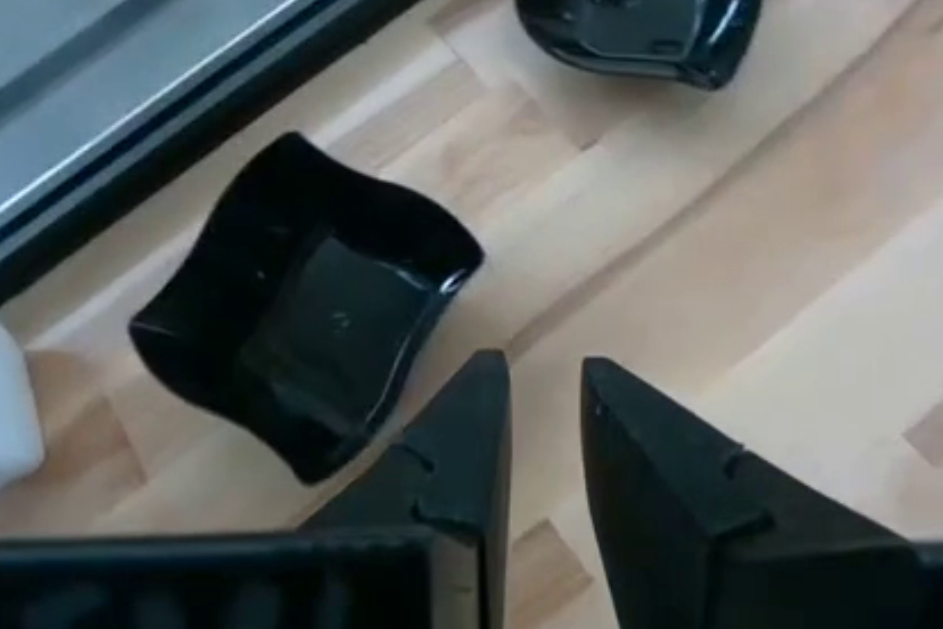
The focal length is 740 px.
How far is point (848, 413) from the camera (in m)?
0.21
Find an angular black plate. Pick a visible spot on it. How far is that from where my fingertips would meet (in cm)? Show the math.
Where the fingertips would meet: pixel (551, 386), depth ≈ 11.0 cm
Angular black plate: pixel (281, 331), depth ≈ 25.3 cm
Ahead = object depth - fingertip depth = 25.3 - 11.0 = 14.3 cm
Right of the fingertips ≈ -7.9 cm
Down from the fingertips ≈ 0.6 cm
Straight-line distance = sqrt(ahead^2 + right^2 + down^2) = sqrt(14.3^2 + (-7.9)^2 + 0.6^2) = 16.3 cm
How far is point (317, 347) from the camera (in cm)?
25.0
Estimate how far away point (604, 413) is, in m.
0.09
